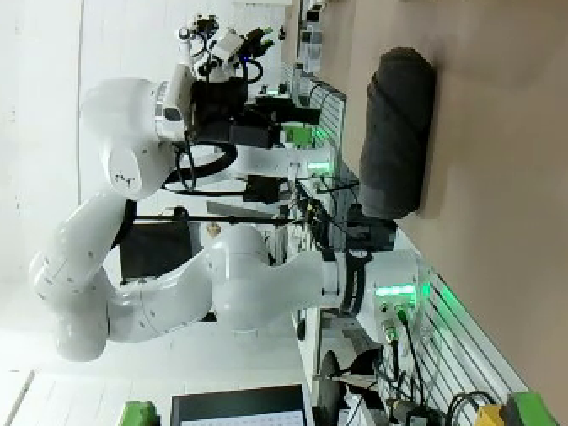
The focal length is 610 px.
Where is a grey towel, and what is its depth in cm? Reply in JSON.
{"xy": [398, 154], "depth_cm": 73.3}
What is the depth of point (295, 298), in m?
1.126
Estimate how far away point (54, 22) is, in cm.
427.8
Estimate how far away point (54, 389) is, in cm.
377.5
